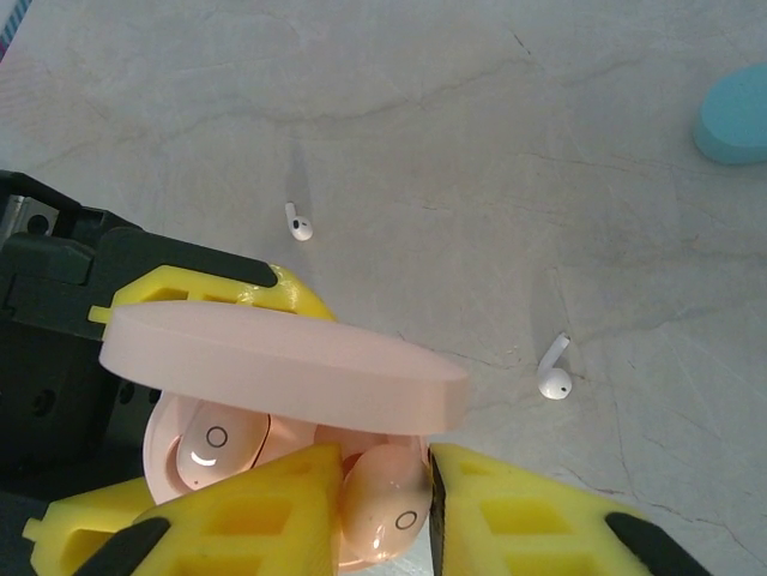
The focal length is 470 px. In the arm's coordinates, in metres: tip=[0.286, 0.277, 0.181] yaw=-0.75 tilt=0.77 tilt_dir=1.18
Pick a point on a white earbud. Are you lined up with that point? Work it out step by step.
White earbud: pixel (555, 384)
Going straight down, the gripper lands at: (385, 467)
Gap right in the picture: about 0.034 m
Gap up in the picture: about 0.024 m
Picture right, in the arm's axes = (cos(yaw), sin(yaw)) = (cos(-0.75), sin(-0.75)) = (0.732, -0.682)
Picture up, in the arm's axes = (-sin(yaw), cos(yaw)) = (0.682, 0.732)
Move = gap right * picture right + gap up * picture up = 0.034 * (0.732, -0.682) + 0.024 * (0.682, 0.732) = (0.041, -0.006) m
Goal = tip + move = (0.286, 0.277) + (0.041, -0.006) = (0.327, 0.271) m
Distance to move = sqrt(0.041^2 + (-0.006)^2) = 0.041 m
Lined up (within 0.02 m)? 0.041 >= 0.02, so no
